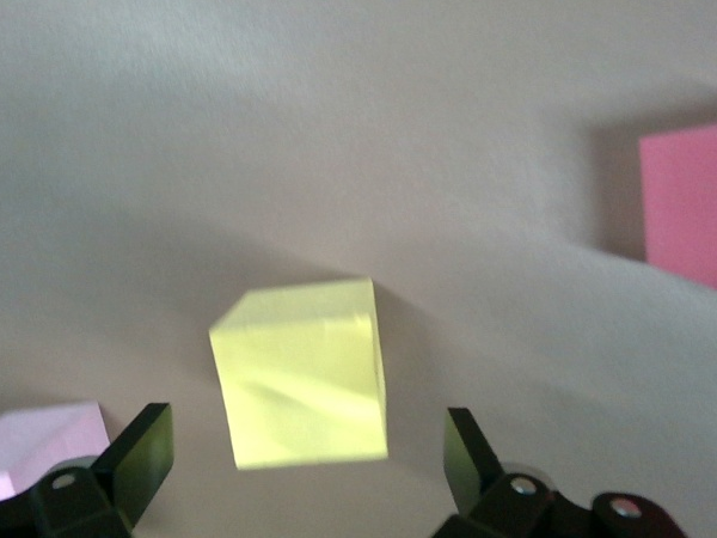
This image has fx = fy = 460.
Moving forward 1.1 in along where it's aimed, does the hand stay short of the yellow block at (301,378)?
No

